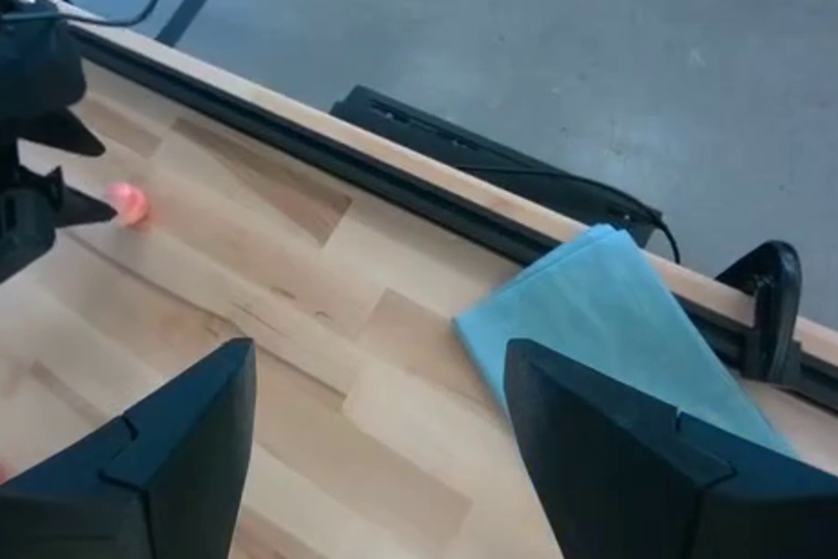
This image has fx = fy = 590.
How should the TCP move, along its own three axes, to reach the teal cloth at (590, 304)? Right by 13.6 cm; down by 8.8 cm; forward by 21.8 cm
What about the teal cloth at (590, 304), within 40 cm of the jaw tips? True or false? True
